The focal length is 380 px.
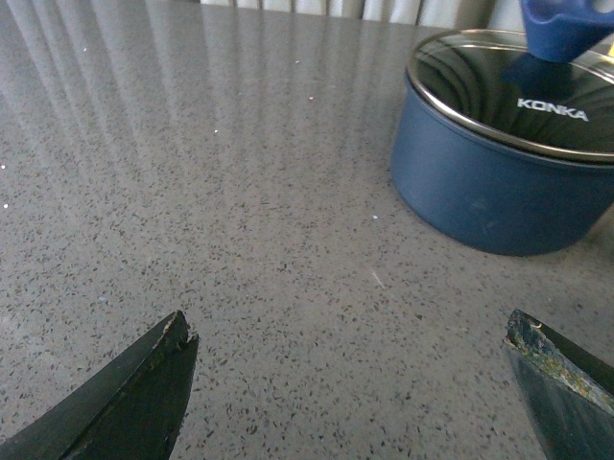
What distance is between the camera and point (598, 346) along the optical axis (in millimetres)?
221

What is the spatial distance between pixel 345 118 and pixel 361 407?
280mm

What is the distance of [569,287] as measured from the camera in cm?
25.0

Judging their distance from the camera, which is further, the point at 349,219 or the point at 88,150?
the point at 88,150

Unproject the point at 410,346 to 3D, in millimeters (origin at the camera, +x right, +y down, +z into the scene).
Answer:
(57, 62, 212)

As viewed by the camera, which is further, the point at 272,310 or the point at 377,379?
the point at 272,310

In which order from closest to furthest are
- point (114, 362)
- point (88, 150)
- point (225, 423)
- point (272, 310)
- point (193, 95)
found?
point (114, 362)
point (225, 423)
point (272, 310)
point (88, 150)
point (193, 95)

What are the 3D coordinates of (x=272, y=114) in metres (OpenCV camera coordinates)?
(-0.033, -0.119, 0.377)

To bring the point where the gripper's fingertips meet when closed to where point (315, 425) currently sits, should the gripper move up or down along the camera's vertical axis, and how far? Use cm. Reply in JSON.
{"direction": "down", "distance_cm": 6.8}

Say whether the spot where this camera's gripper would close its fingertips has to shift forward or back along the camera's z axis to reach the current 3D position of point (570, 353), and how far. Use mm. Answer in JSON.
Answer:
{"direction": "back", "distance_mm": 21}

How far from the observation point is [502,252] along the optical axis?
0.849 ft

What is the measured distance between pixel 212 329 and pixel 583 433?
0.17 m

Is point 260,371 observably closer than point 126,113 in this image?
Yes

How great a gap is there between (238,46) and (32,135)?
27.2 cm

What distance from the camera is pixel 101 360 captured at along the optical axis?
194 millimetres

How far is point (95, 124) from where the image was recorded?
1.142ft

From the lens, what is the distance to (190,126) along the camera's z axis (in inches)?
13.87

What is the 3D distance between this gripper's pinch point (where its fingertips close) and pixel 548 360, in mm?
48

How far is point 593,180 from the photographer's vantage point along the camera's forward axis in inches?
7.97

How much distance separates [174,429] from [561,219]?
239mm

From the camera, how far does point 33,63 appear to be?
42.7cm

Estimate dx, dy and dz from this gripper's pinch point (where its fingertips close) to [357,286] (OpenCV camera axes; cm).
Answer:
(2.3, 1.0, 13.9)

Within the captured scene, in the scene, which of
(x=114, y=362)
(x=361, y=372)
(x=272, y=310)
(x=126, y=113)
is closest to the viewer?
(x=114, y=362)

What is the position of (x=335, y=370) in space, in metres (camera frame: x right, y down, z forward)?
(0.015, 0.070, 0.199)

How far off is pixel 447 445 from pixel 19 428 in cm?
19.5

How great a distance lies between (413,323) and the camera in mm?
224

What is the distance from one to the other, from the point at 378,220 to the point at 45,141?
290 millimetres
